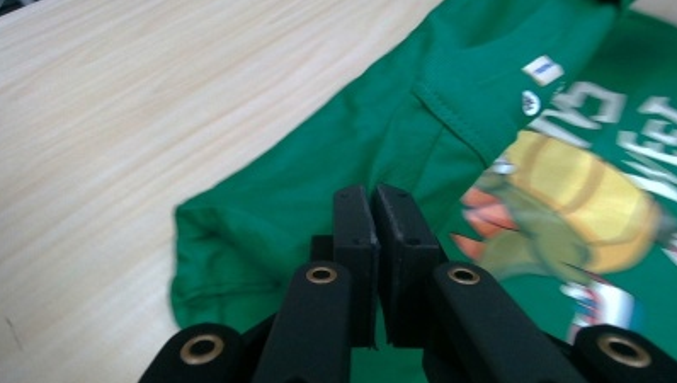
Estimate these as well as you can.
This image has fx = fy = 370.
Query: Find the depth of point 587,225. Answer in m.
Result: about 0.18 m
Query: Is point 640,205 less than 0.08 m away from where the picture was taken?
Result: no
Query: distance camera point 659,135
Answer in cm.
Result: about 20 cm
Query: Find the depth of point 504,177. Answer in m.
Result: about 0.19 m
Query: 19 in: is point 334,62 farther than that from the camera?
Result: no
